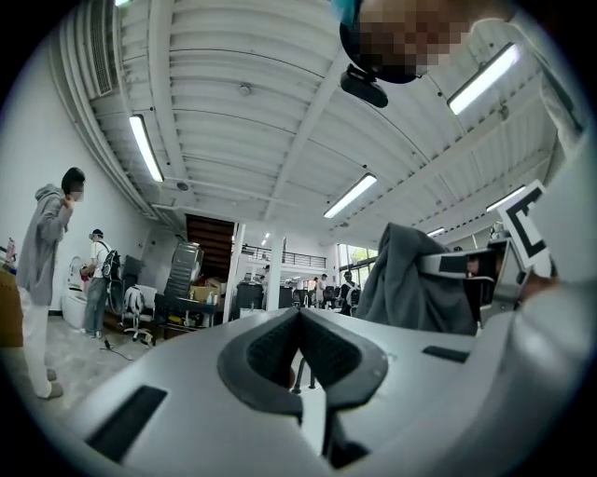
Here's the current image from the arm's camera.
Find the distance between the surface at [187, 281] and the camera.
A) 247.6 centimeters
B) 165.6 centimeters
A
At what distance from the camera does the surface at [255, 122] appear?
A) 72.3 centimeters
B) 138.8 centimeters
B
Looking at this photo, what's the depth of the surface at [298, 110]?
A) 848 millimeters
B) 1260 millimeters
B
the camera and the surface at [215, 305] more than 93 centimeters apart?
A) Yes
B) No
A
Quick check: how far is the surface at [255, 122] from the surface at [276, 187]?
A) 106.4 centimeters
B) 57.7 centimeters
A
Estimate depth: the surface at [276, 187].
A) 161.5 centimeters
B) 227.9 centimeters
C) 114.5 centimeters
B
